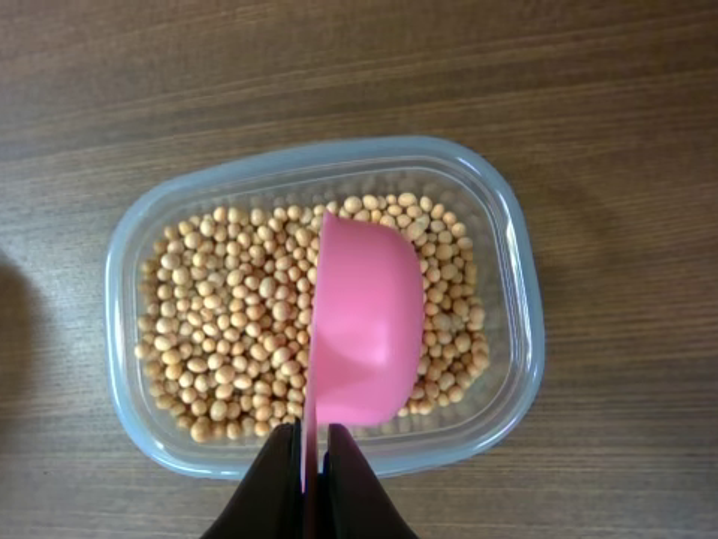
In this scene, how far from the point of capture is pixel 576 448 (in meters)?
0.231

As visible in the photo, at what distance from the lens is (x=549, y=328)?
0.780 ft

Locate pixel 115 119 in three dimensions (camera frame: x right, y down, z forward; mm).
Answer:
(-141, -88, 268)

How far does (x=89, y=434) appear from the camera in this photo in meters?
0.250

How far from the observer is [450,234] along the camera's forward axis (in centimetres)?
21.1

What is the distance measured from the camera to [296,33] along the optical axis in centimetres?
26.4

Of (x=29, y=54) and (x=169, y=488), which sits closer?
(x=169, y=488)

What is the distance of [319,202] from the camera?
8.22 inches

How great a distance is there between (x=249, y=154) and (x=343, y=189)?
8.5 centimetres

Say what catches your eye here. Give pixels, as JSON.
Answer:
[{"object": "pink plastic scoop", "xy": [365, 321]}]

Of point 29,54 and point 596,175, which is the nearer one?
point 596,175

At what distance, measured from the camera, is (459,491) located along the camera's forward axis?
233 mm

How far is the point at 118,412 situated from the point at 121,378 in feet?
0.042

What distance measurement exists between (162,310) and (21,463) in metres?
0.154

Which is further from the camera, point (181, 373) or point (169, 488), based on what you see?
point (169, 488)

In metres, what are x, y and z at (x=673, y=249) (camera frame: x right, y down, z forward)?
(0.144, -0.009, 0.237)

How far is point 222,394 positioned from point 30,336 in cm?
14.8

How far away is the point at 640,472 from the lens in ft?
0.747
